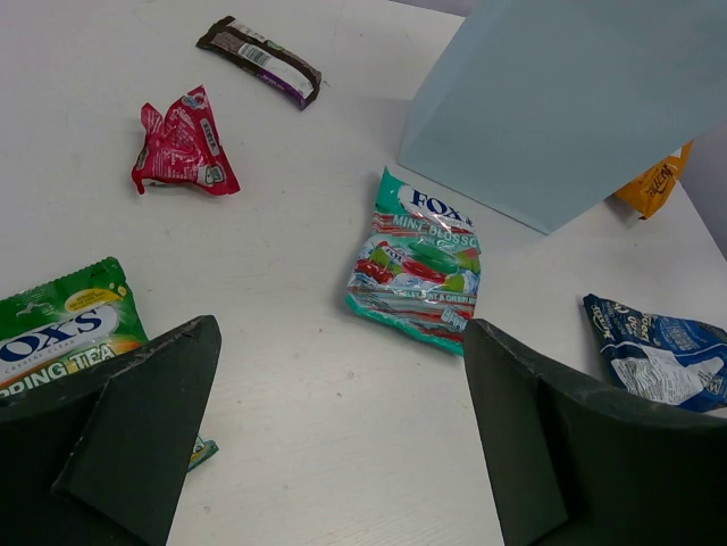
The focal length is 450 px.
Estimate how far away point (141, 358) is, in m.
0.102
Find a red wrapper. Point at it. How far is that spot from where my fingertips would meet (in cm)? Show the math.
Where the fingertips would meet: at (338, 327), depth ≈ 14.9 cm
Red wrapper: at (183, 150), depth ≈ 36.3 cm
Forward = object depth - fingertip depth = 36.3 - 14.9 = 21.4 cm
Right of the fingertips ≈ -13.5 cm
Down from the fingertips ≈ -12.0 cm
Straight-line distance = sqrt(forward^2 + right^2 + down^2) = sqrt(21.4^2 + (-13.5)^2 + (-12.0)^2) = 28.0 cm
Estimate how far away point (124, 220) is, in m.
0.357
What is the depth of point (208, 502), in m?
0.301
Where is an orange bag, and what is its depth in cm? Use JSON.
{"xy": [648, 192], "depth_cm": 57.5}
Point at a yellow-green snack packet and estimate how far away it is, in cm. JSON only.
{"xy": [64, 327], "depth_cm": 28.7}
